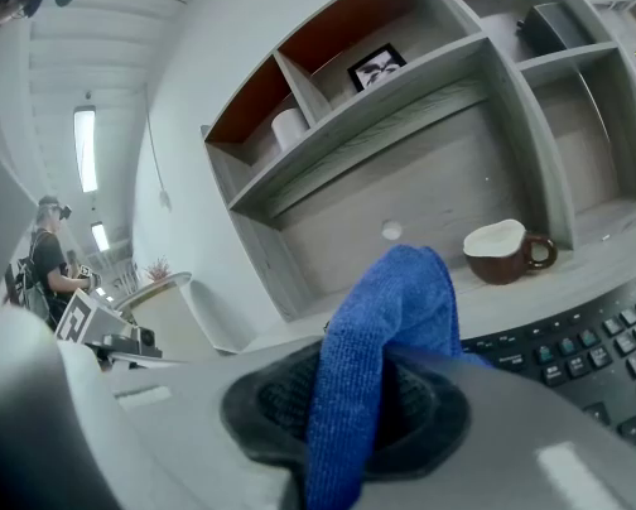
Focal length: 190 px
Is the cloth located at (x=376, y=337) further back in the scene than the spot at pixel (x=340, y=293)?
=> nope
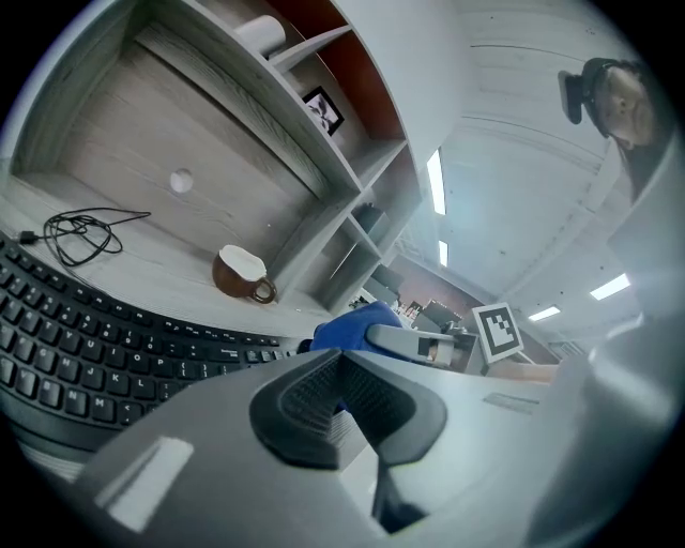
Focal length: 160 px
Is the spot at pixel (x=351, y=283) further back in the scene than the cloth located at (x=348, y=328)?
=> yep
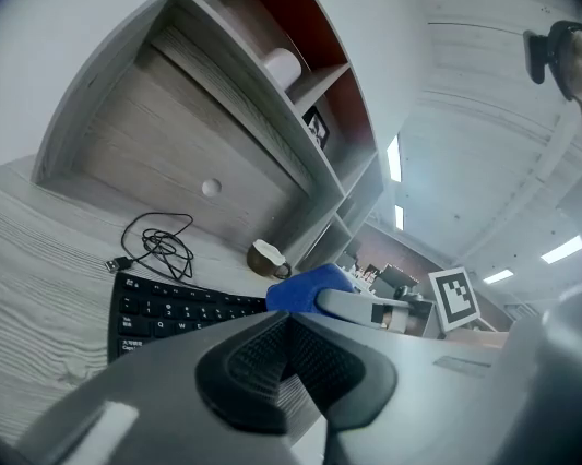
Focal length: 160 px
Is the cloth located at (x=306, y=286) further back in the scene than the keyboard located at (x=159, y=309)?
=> yep
